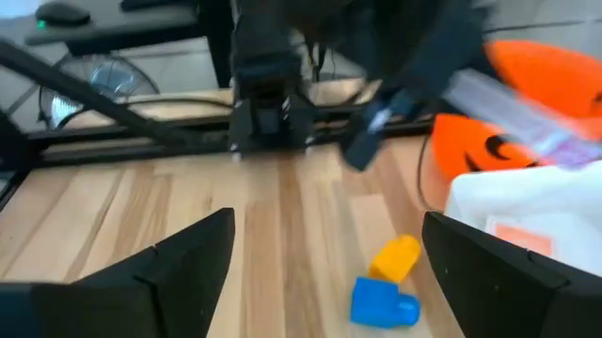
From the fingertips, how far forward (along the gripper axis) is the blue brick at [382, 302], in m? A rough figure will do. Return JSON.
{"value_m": 0.11}
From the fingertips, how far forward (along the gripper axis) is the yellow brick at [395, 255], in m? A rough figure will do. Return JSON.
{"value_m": 0.16}
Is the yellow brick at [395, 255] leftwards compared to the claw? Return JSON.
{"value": false}
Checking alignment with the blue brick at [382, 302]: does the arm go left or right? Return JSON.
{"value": "right"}
